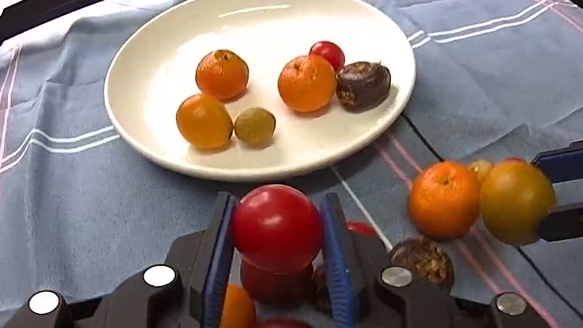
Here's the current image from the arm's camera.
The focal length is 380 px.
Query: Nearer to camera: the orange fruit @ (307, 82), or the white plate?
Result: The orange fruit.
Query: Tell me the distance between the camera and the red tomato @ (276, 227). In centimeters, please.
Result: About 10.2cm.
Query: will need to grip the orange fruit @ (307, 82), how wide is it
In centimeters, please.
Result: About 4.2cm.
